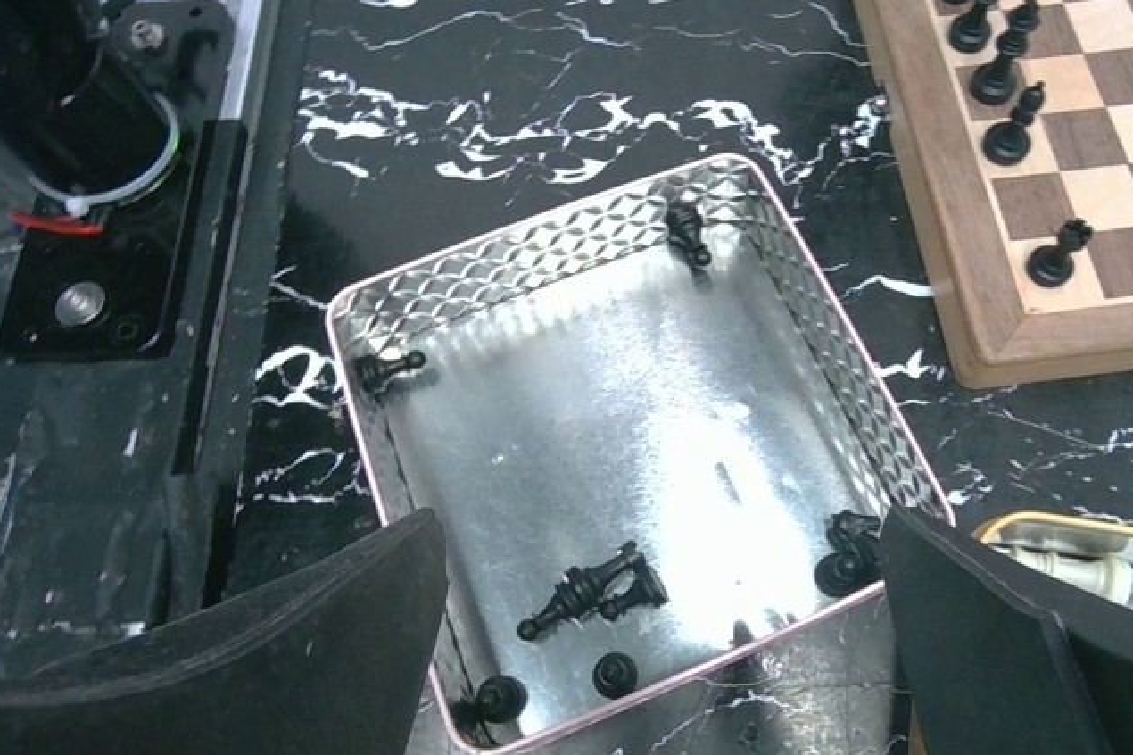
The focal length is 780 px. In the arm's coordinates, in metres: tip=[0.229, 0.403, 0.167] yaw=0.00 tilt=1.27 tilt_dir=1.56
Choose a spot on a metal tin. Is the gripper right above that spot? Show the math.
Metal tin: pixel (525, 254)
Going straight down, the gripper lands at: (663, 625)
Offset right in the image ≈ -0.054 m
Offset up in the image ≈ 0.141 m
Image right, in the arm's axes = (cos(yaw), sin(yaw)) = (cos(0.00), sin(0.00)) = (1.000, 0.000)
Image up, in the arm's axes = (-sin(yaw), cos(yaw)) = (0.000, 1.000)
Move = offset right · image right + offset up · image up = -0.054 · (1.000, 0.000) + 0.141 · (0.000, 1.000) = (-0.054, 0.141) m
Target = tip + move = (0.229, 0.403) + (-0.054, 0.141) = (0.175, 0.544) m
Length of the move = √((-0.054)² + 0.141²) = 0.151 m
Lined up (within 0.02 m)? 0.151 ≥ 0.02, so no
